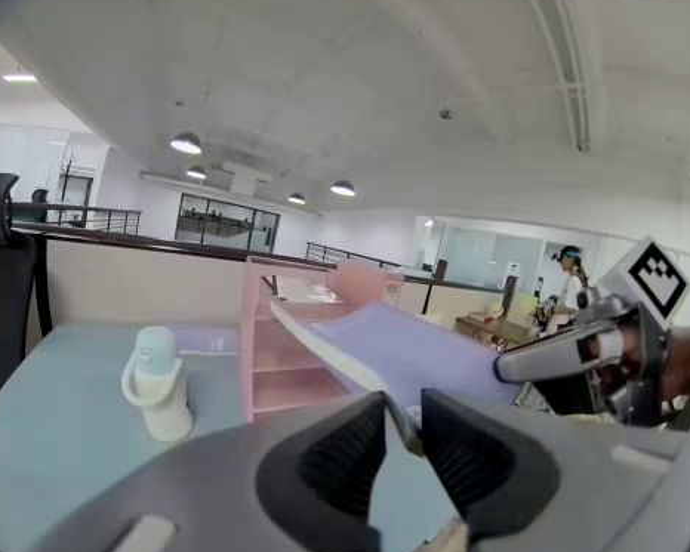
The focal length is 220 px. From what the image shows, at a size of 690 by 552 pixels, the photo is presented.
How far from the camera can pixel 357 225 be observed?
5.929 meters

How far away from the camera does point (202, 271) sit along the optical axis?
709 millimetres

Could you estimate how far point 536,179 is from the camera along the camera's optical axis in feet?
8.416

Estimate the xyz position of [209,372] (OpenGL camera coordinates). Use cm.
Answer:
(-33.5, -22.6, -49.1)

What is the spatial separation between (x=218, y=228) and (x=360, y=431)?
693.2 cm

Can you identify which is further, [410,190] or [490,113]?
[410,190]

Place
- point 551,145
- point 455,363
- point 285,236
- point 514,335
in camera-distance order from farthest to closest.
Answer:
point 285,236 > point 551,145 > point 514,335 > point 455,363

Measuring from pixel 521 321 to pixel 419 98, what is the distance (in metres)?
3.493

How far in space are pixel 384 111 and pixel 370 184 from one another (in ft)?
6.773

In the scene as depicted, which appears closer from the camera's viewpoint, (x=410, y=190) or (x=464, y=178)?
(x=464, y=178)

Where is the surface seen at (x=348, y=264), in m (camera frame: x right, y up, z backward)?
(0.009, 0.032, -0.608)

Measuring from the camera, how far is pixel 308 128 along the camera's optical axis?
415.2 cm

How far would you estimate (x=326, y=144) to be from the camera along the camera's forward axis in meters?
4.704

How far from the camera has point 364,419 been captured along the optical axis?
3.44 inches

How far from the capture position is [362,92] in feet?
9.611

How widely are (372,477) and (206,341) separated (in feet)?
2.266

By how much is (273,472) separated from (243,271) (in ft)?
2.669

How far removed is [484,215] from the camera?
3.273 m

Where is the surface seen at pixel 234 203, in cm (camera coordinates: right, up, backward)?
(-309.1, 198.4, -593.4)

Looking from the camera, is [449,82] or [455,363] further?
[449,82]

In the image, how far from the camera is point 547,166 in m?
2.412

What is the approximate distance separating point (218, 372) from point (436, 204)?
440.0 centimetres

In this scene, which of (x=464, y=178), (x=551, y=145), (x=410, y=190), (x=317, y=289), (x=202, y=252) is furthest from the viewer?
(x=410, y=190)
